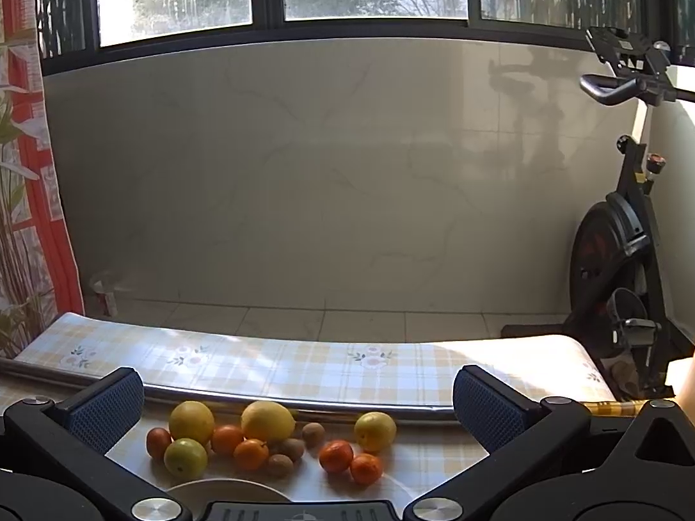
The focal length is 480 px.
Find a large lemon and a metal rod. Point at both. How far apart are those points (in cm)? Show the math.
Large lemon: pixel (267, 420), depth ≈ 52.0 cm
Metal rod: pixel (218, 397), depth ≈ 58.8 cm
Difference in the image plane ≈ 6.7 cm
Depth difference = 58.8 − 52.0 = 6.8 cm
Straight-line distance = √(difference in the image plane² + depth difference²) = √(6.7² + 6.8²) = 9.5 cm
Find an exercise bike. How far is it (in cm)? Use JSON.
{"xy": [615, 247], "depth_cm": 111.5}
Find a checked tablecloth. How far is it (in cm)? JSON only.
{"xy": [256, 362], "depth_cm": 71.0}
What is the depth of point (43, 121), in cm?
108.5
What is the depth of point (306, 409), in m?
0.56
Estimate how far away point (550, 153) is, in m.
1.44
